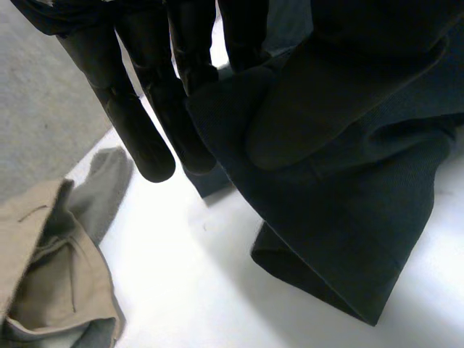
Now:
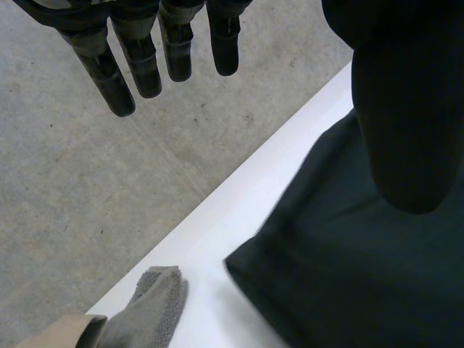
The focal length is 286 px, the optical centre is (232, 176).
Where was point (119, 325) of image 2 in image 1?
[83, 191]
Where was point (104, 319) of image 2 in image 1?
[73, 182]
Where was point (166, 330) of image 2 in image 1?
[120, 190]
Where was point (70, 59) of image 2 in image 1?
out of view
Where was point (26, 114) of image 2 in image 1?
out of view
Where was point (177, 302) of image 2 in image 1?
[126, 172]
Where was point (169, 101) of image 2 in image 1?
out of view
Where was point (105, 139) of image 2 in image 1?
[30, 31]
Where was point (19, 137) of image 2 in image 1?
out of view
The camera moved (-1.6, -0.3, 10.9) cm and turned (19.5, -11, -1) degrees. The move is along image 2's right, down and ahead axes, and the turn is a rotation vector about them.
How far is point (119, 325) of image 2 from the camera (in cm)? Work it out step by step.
In image 1: (83, 191)
Lens distortion: small
Corrected for the turn = (83, 191) rotated by (-19.5, 11, 1) degrees = (138, 287)
Disparity in y = 287 - 325 = -38 px
Pixels from centre = 287 - 176 = 111 px
Depth = (focal length * move down - pixels from centre * move ahead) / disparity = (286 * (-0.3) - 111 * 10.9) / (-38) = (-85.8 - 1209.9) / (-38) = -1295.7 / (-38) = 34.1 cm
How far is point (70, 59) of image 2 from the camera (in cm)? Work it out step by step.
In image 1: out of view, so can't triangulate
Depth ~ 55.3 cm
